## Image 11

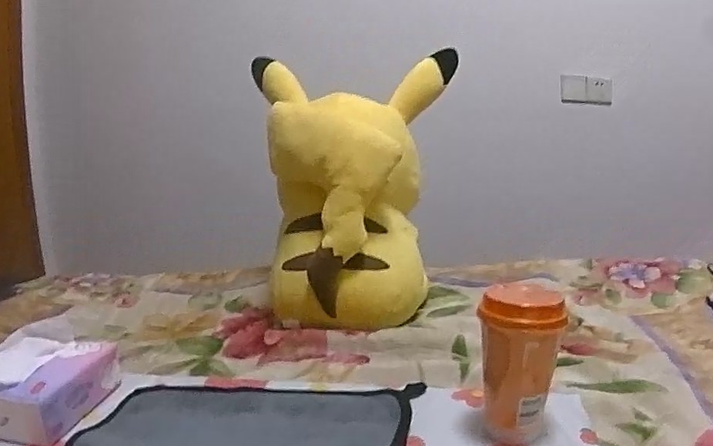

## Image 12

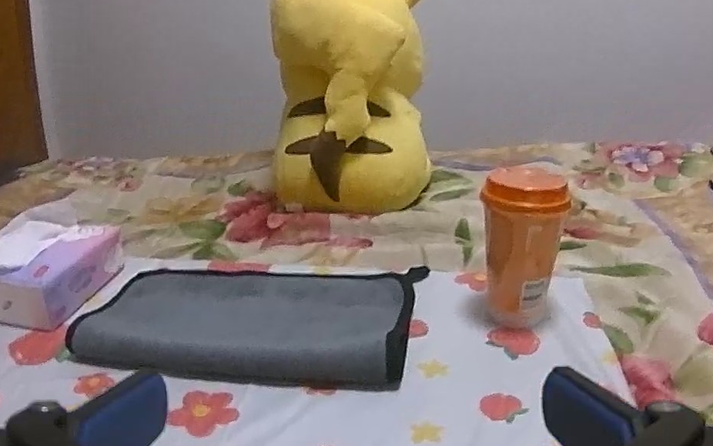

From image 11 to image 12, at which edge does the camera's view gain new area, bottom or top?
Bottom

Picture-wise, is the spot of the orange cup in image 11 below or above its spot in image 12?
Below

